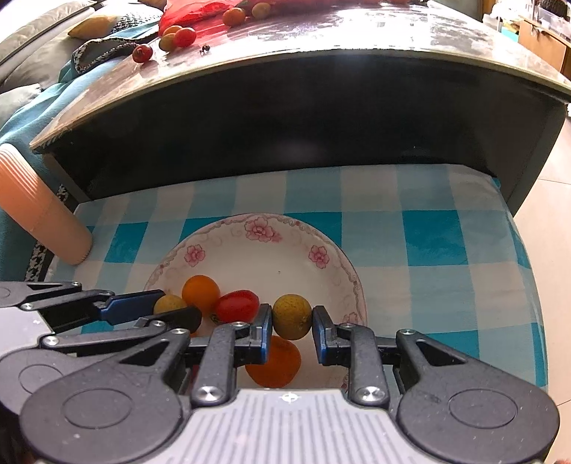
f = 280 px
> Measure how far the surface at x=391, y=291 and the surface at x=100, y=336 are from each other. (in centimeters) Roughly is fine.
20 centimeters
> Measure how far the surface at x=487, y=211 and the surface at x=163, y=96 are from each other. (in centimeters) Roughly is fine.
32 centimeters
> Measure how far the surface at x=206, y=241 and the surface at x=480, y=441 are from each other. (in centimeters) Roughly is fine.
23 centimeters
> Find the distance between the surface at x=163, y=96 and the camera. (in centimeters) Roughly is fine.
21 centimeters
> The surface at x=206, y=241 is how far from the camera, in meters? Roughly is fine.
0.24 meters
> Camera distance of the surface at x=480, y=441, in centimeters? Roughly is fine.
3 centimeters
